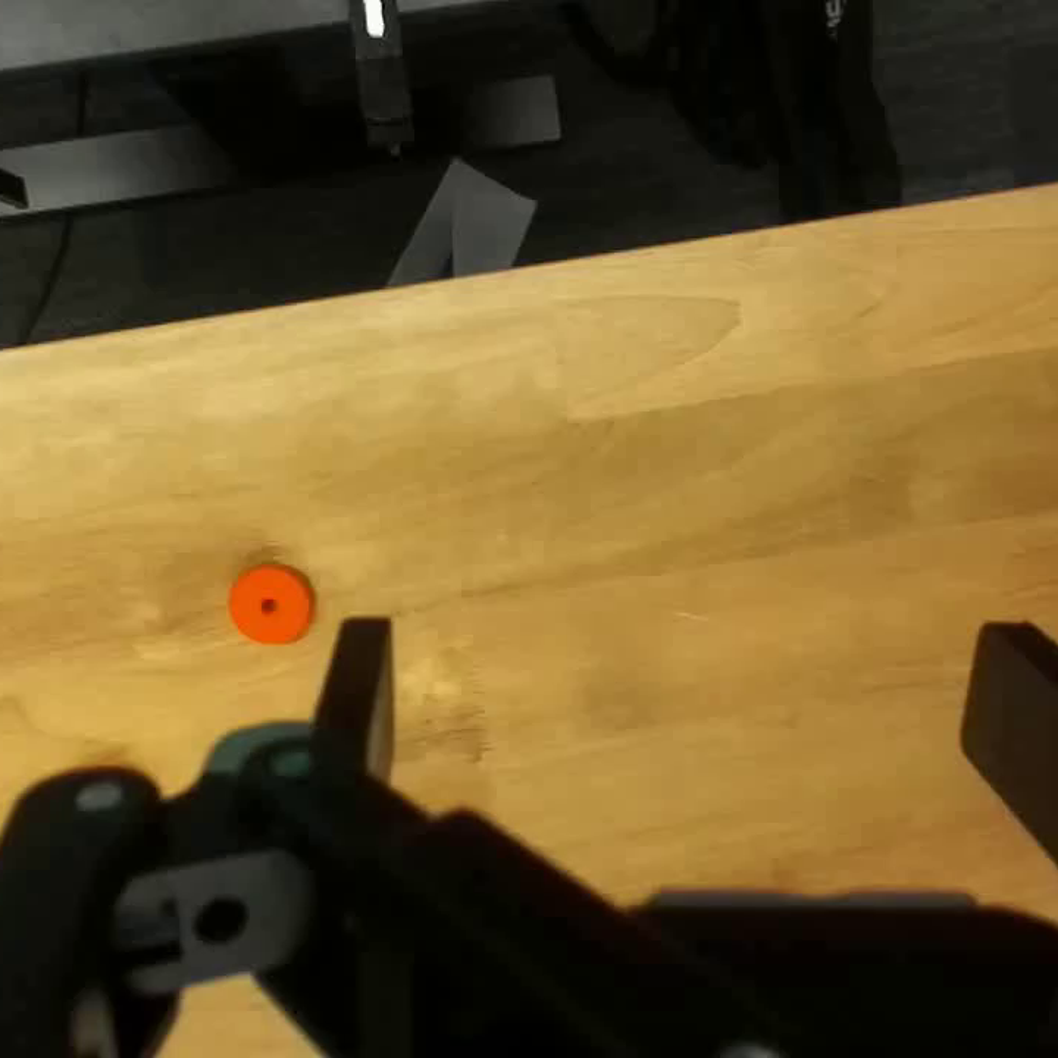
Q1. Find the true width of the orange disc at (274, 600). Answer in mm. No need to be exact. Answer in a sentence.
A1. It's about 39mm across.

Q2. Quick one: depth of the orange disc at (274, 600)? Answer in mm. No need to be exact. Answer in a sentence.
A2. The depth is 494mm.

